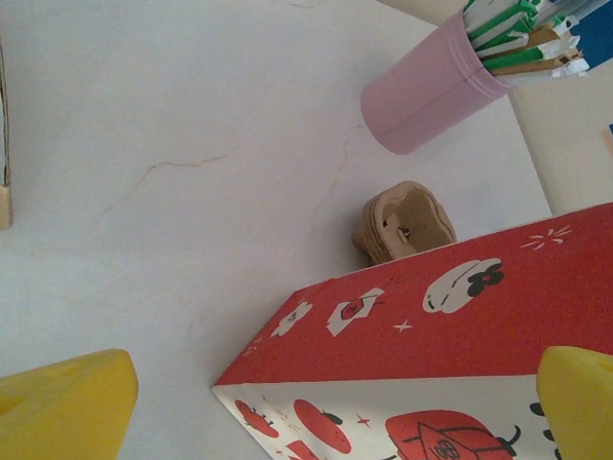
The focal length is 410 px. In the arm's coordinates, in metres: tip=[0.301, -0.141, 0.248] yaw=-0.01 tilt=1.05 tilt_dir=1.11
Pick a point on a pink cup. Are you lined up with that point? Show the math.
Pink cup: pixel (438, 84)
Going straight down, the gripper lands at: (123, 396)
Gap right in the image ≈ 0.225 m
Gap up in the image ≈ 0.302 m
Image right, in the arm's axes = (cos(yaw), sin(yaw)) = (cos(-0.01), sin(-0.01)) = (1.000, -0.010)
Image up, in the arm's axes = (-sin(yaw), cos(yaw)) = (0.010, 1.000)
Move = gap right × image right + gap up × image up = 0.225 × (1.000, -0.010) + 0.302 × (0.010, 1.000) = (0.228, 0.300) m
Target = tip + move = (0.301, -0.141) + (0.228, 0.300) = (0.529, 0.159) m
Length of the move = √(0.228² + 0.300²) = 0.377 m
Lined up (within 0.02 m)? 0.377 ≥ 0.02, so no
